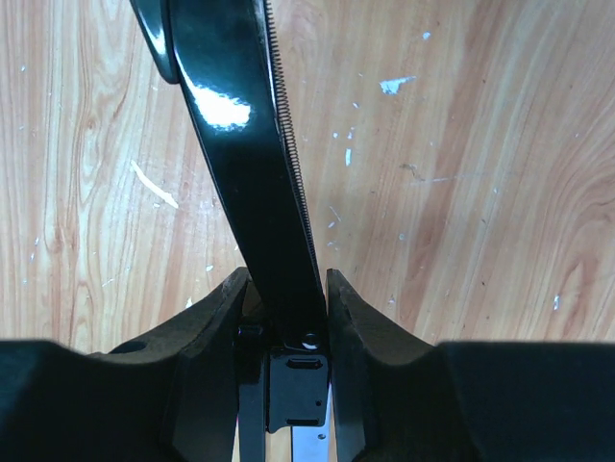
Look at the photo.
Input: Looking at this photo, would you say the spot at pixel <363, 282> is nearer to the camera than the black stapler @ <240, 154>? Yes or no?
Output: No.
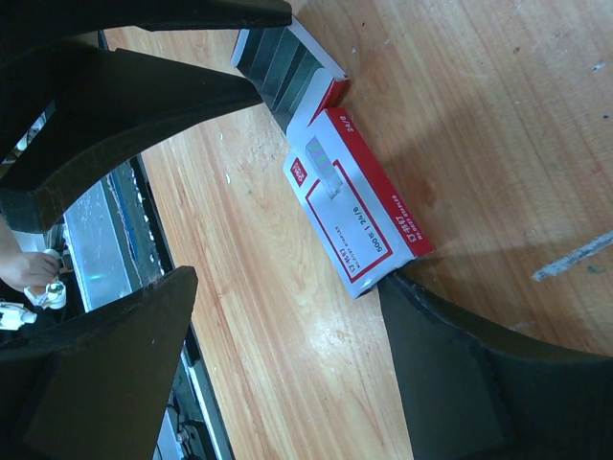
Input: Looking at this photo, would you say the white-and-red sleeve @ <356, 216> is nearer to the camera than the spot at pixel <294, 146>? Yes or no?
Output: Yes.
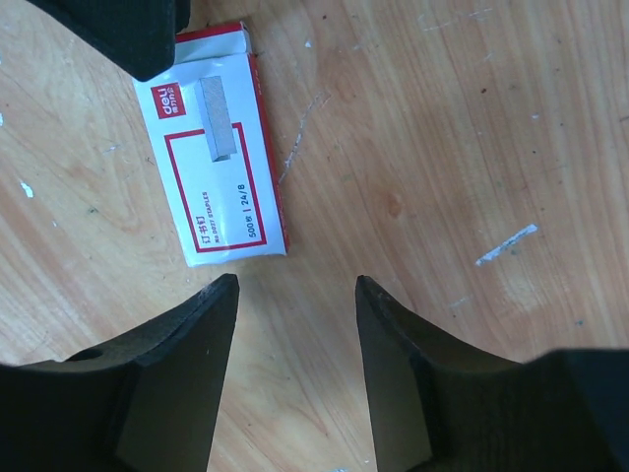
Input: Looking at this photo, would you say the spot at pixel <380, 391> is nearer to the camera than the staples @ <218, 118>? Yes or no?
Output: Yes.
